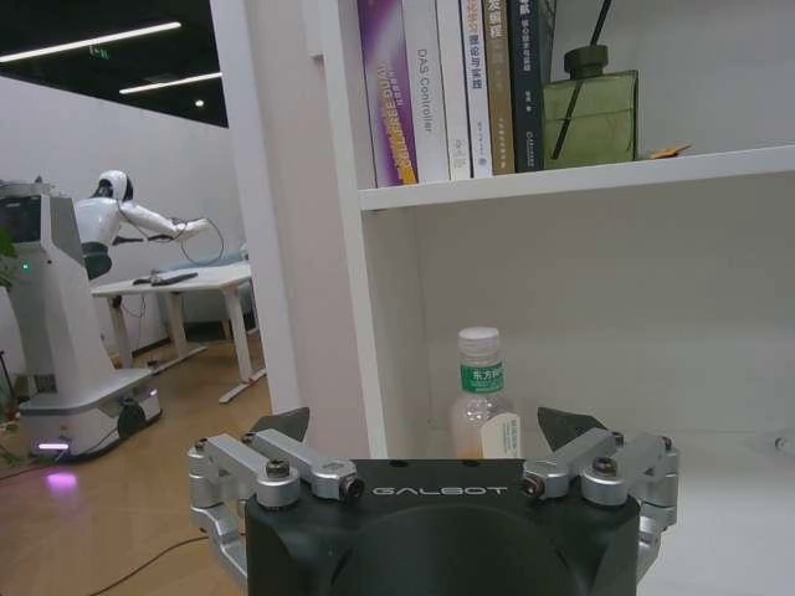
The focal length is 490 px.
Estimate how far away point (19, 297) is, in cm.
227.4
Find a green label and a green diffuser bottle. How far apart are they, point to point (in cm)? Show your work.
Green label: at (478, 379), depth ≈ 46.4 cm
Green diffuser bottle: at (589, 108), depth ≈ 48.1 cm
Offset across the image ≈ 28.8 cm
Depth offset = 48.1 − 46.4 = 1.7 cm
Distance = √(offset across the image² + depth offset²) = √(28.8² + 1.7²) = 28.9 cm
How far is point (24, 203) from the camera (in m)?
2.206
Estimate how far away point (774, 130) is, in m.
0.551
